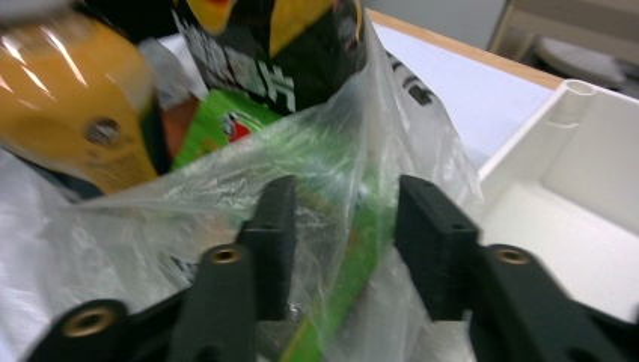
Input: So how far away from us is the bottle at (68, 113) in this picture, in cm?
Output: Approx. 11.2 centimetres
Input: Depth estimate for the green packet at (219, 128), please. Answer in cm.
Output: Approx. 15.1 centimetres
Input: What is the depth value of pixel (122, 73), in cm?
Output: Approx. 12.2 centimetres
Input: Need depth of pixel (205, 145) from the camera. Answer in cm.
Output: Approx. 15.3 centimetres
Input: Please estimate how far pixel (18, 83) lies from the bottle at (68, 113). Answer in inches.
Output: Approx. 0.6 inches
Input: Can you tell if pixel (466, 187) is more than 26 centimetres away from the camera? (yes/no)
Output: No
